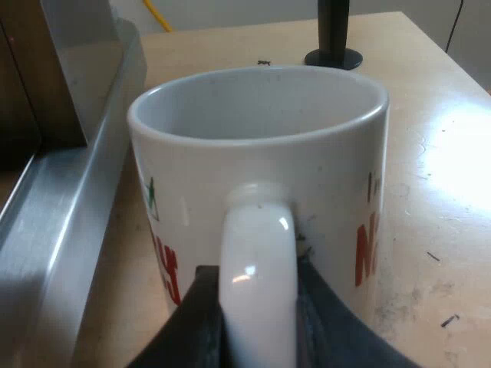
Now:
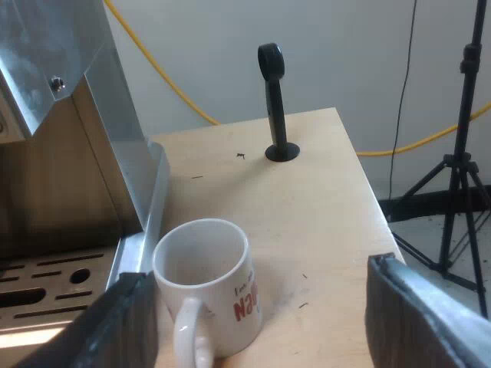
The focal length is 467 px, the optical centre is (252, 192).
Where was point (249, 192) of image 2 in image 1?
hidden
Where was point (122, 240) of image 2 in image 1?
[36, 159]
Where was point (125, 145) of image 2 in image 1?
out of view
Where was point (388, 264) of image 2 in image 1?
on the gripper
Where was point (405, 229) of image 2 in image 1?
hidden
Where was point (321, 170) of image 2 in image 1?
[405, 84]
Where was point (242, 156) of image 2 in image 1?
[266, 65]
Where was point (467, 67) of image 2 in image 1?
out of view
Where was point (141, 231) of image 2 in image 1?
[82, 145]
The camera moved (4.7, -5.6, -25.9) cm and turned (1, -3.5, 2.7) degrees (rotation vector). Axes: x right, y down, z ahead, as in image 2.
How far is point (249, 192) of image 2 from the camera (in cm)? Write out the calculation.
Match in image 1: hidden, so can't triangulate
Depth ≈ 60.9 cm
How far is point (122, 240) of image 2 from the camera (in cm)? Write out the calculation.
Match in image 1: (36, 159)
Lens distortion: small
With the camera's turn undone = (36, 159) rotated by (-1, 3.5, -2.7) degrees = (69, 177)
Shift in y = 177 - 240 = -63 px
Pixels from centre = 177 - 192 = -15 px
Depth = (focal length × move down - pixels from centre × move ahead) / shift = (467 × (-5.6) - (-15) × (-25.9)) / (-63) = (-2615.2 - 388.5) / (-63) = -3003.7 / (-63) = 47.7 cm
